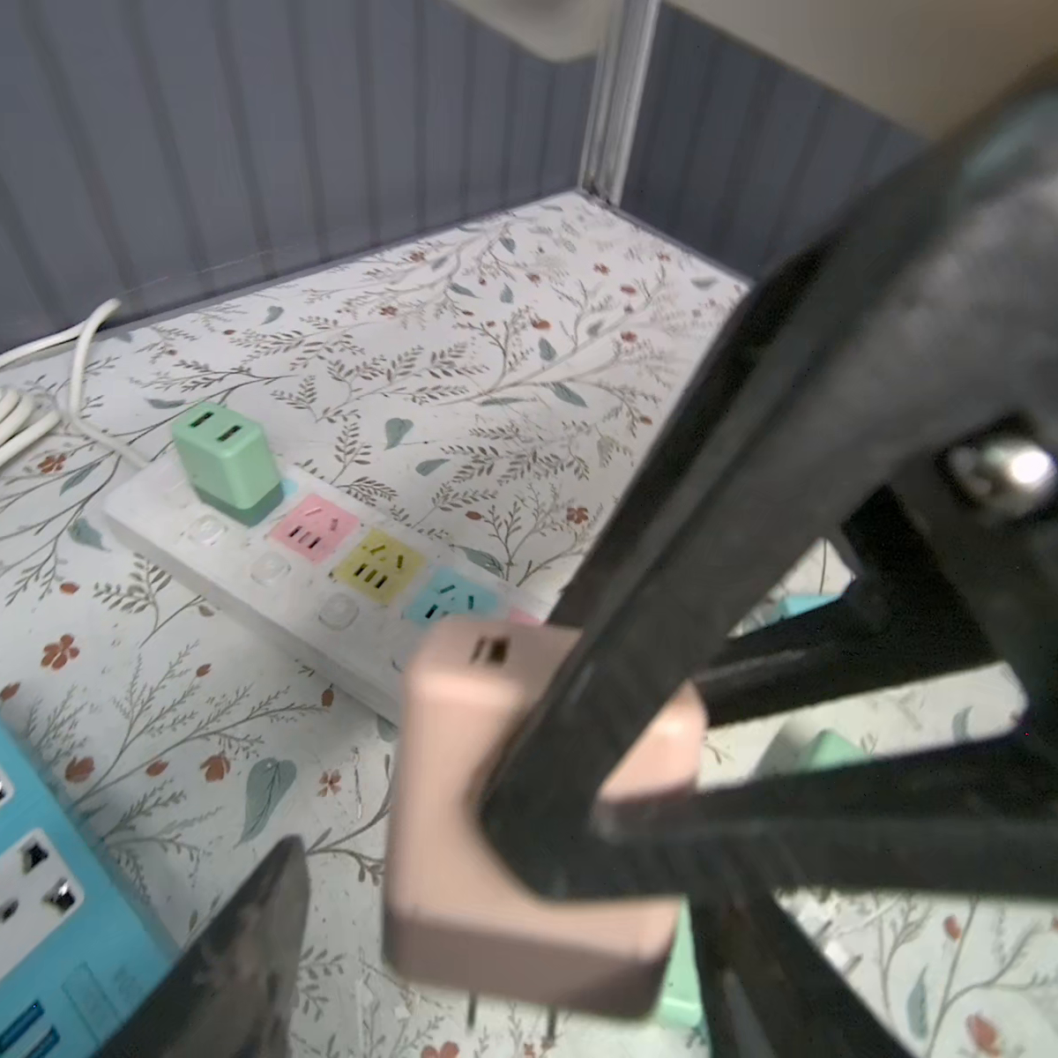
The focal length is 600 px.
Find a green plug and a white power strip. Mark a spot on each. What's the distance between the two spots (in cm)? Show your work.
Green plug: pixel (223, 453), depth ≈ 26.7 cm
White power strip: pixel (334, 578), depth ≈ 28.6 cm
Gap in the image plane ≈ 7.0 cm
Depth gap = 28.6 - 26.7 = 1.9 cm
Total distance = √(gap in the image plane² + depth gap²) = √(7.0² + 1.9²) = 7.3 cm
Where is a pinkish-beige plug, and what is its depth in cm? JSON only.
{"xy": [475, 935], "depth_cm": 8.0}
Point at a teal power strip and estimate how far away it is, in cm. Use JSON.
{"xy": [40, 945], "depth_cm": 18.9}
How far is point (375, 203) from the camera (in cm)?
57.4
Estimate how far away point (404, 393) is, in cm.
42.7
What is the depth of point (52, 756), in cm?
25.4
